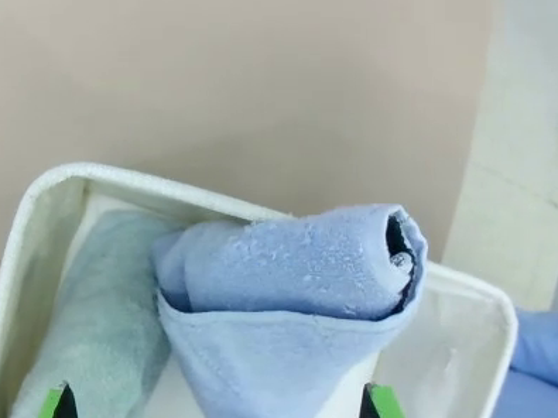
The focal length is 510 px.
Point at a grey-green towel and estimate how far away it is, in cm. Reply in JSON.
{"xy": [88, 349], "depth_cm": 26.9}
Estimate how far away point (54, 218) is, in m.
0.281
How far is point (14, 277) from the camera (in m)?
0.231
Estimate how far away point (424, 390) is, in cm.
33.4
